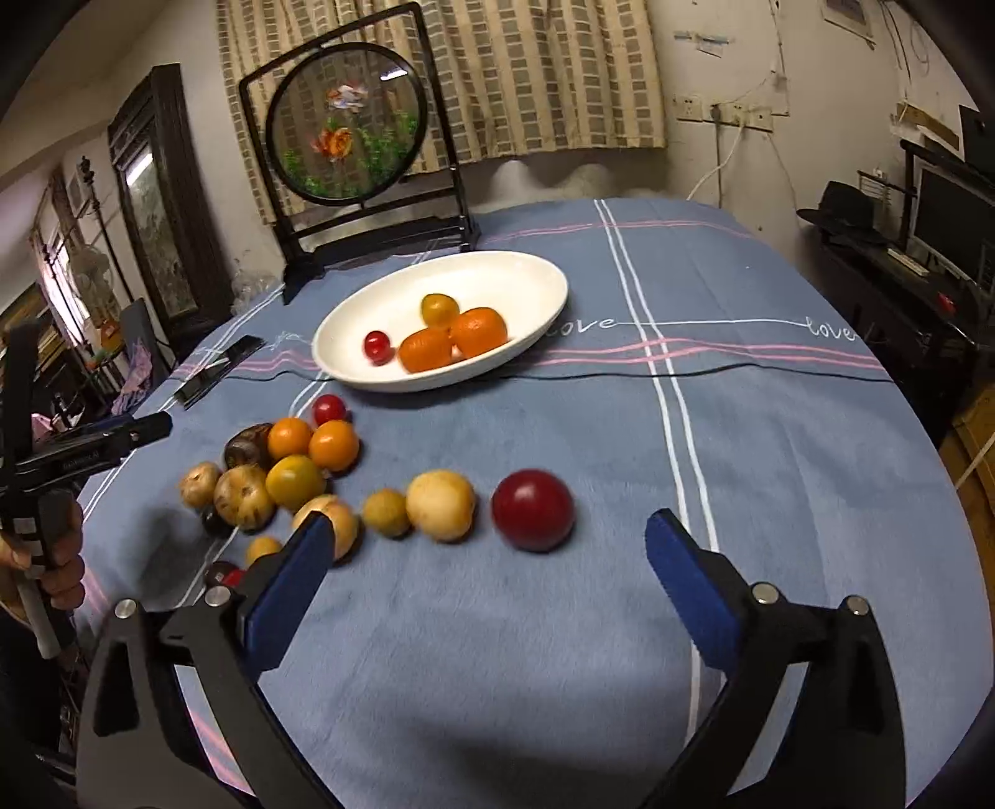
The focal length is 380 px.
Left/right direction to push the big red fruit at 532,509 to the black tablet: left.
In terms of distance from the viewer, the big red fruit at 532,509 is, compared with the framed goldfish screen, closer.
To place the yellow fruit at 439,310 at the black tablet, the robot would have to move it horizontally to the left in the image.
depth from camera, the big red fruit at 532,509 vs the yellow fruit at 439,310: closer
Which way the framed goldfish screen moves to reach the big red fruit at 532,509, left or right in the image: right.
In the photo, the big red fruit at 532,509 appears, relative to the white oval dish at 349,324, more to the right.
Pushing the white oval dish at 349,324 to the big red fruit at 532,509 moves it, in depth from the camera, closer
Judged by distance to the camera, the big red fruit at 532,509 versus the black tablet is closer.
